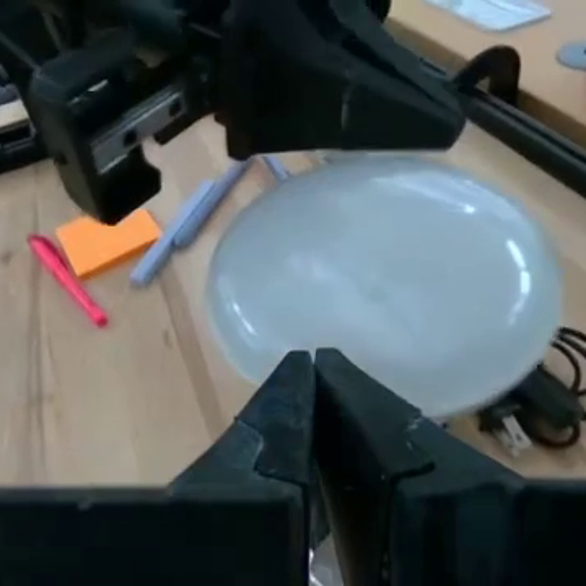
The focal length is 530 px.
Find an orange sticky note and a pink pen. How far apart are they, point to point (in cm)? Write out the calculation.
Orange sticky note: at (98, 244), depth ~ 43.0 cm
Pink pen: at (48, 254), depth ~ 43.0 cm
Offset across the image ~ 4.2 cm
Depth offset = 43.0 - 43.0 = 0.0 cm
Total distance = sqrt(offset across the image**2 + depth offset**2) = sqrt(4.2**2 + 0.0**2) = 4.2 cm
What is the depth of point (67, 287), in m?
0.40
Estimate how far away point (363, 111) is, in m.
0.18
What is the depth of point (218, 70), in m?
0.18
